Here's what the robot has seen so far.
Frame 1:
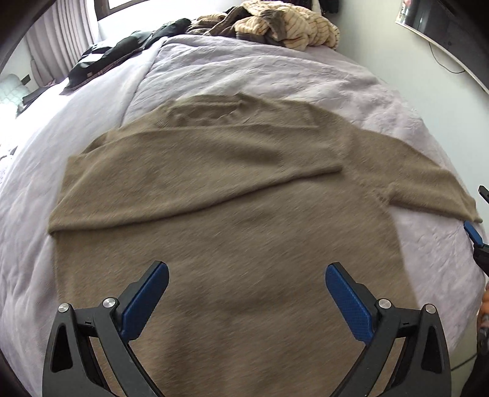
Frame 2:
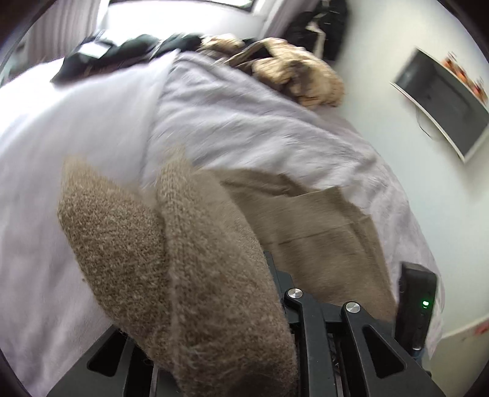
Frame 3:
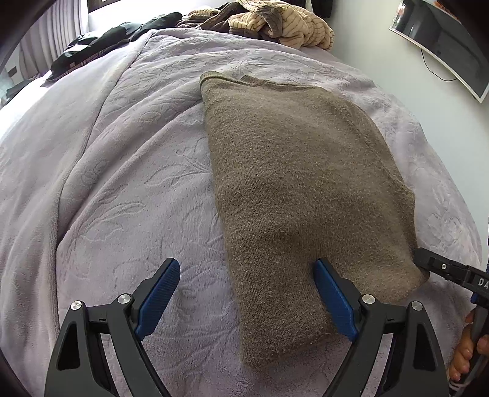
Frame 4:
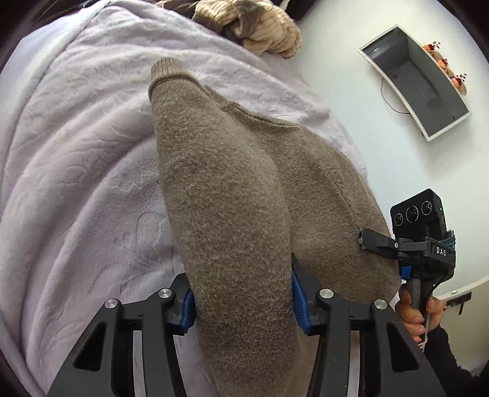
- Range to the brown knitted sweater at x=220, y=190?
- 3.7 inches, roughly.
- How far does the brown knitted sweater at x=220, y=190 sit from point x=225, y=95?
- ~7.7 inches
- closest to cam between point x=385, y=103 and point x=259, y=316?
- Point x=259, y=316 is closer to the camera.
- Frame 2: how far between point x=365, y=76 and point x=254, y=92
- It's about 52.9 inches.
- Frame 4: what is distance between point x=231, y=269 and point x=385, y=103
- ~51.9 inches
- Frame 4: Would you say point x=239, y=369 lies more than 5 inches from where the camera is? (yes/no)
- No.
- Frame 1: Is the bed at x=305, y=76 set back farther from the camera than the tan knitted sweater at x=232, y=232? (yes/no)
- Yes.
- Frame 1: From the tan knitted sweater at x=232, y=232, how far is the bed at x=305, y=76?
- Somewhere around 14.1 inches.
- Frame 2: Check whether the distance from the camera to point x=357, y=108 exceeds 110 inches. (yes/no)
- No.
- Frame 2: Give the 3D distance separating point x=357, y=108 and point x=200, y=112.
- That's roughly 57.2 inches.
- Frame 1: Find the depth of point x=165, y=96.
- It's about 11.1 inches away.
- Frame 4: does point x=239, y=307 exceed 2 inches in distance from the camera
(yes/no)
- Yes.
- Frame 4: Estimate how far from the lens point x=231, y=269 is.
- Roughly 3.3 inches from the viewpoint.
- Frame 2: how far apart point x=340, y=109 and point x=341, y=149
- 51.7 inches
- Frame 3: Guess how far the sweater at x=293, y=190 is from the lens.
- That's 4.8 inches.
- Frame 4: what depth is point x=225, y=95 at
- That's 8.8 inches.
